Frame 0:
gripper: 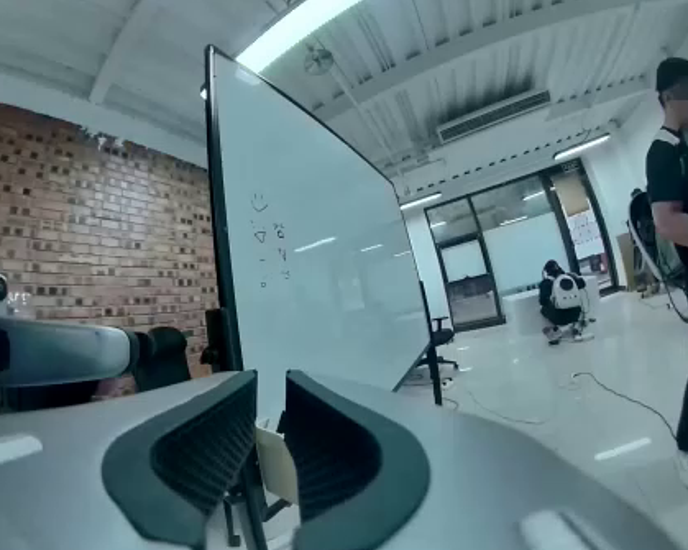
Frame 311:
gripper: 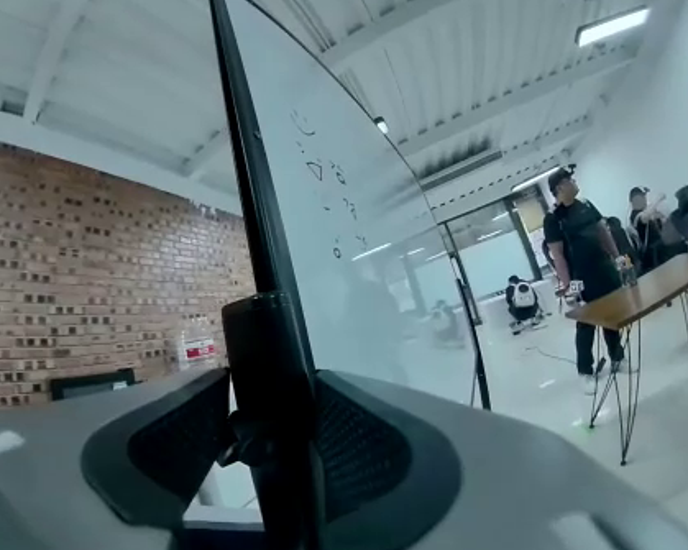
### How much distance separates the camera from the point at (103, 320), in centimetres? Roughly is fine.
88 centimetres

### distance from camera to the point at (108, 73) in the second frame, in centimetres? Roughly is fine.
72 centimetres

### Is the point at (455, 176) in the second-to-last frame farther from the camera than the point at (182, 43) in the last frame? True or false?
true

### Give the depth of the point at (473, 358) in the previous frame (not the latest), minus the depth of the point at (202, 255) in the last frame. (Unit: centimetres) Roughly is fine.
103 centimetres

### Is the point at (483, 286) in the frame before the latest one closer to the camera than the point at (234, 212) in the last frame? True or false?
false

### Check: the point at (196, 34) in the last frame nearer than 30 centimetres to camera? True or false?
false

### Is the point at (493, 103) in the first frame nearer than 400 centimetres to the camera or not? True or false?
true

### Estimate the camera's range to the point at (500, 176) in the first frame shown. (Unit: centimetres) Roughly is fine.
351 centimetres

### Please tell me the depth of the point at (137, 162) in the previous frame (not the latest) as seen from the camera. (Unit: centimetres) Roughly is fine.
105 centimetres

